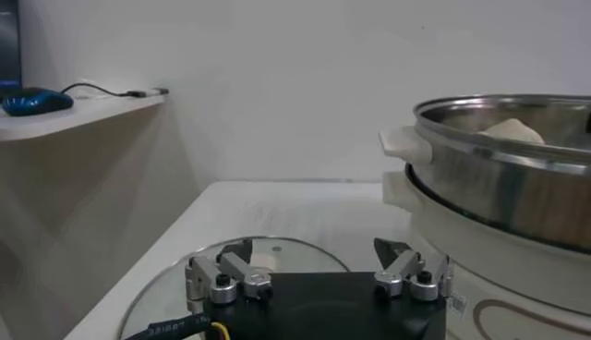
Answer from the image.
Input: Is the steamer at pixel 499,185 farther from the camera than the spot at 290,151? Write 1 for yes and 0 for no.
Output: 0
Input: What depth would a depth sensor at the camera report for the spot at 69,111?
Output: 19.0 inches
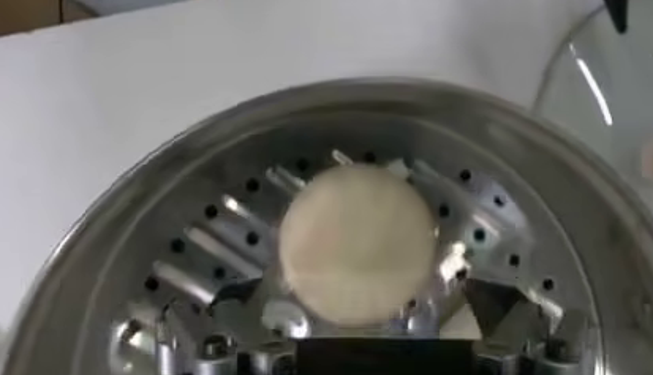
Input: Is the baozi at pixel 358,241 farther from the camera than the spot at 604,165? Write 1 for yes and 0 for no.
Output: 1
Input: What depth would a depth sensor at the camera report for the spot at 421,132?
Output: 10.9 inches
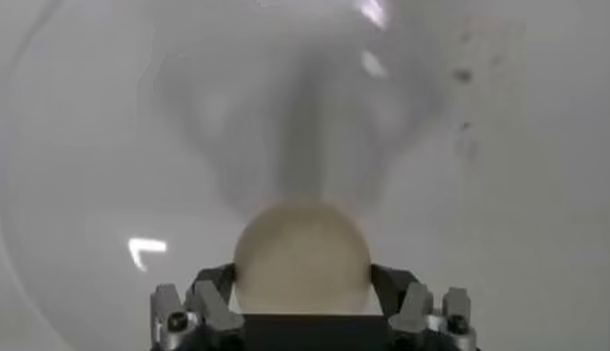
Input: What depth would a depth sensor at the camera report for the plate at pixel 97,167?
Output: 11.2 inches
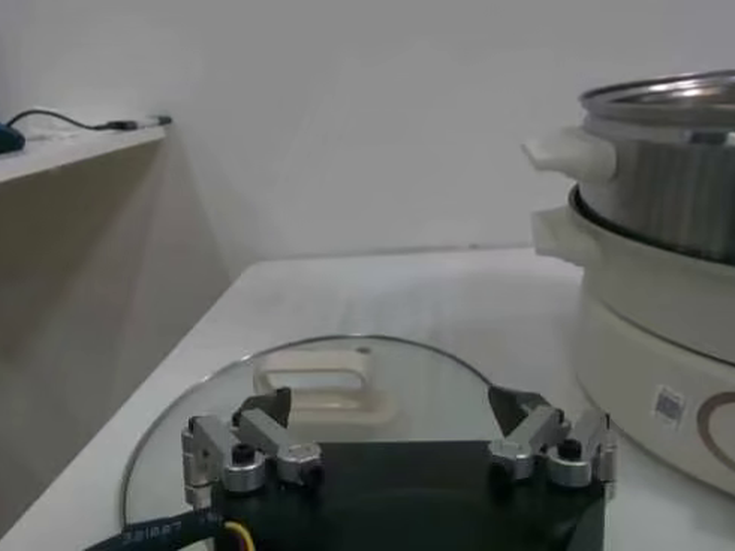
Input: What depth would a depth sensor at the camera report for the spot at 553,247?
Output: 13.2 inches
